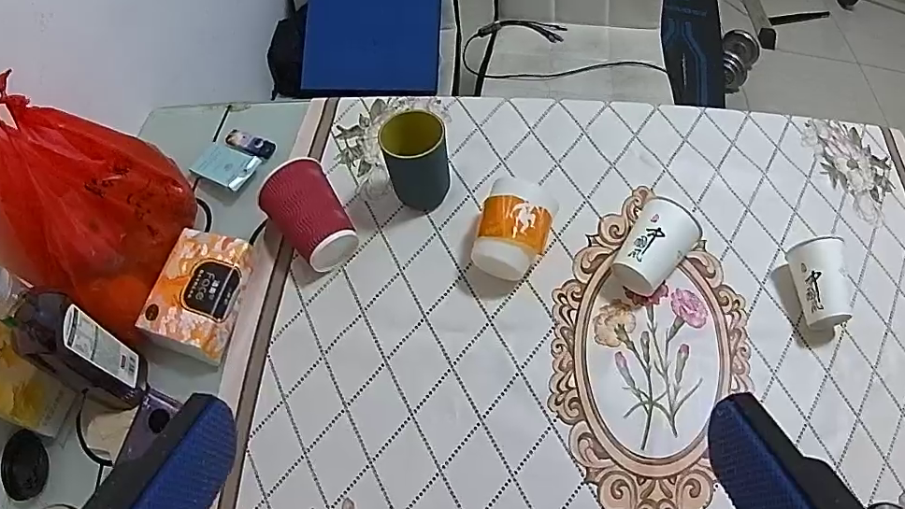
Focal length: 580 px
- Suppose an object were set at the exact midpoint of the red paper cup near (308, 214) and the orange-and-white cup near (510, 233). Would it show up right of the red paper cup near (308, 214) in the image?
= yes
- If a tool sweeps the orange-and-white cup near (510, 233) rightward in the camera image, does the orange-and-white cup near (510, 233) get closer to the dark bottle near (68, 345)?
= no
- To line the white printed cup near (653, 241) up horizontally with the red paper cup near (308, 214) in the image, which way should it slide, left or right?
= left
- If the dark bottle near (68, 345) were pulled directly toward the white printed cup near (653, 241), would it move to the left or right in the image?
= right
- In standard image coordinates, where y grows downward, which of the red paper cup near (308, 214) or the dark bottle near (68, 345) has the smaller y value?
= the red paper cup
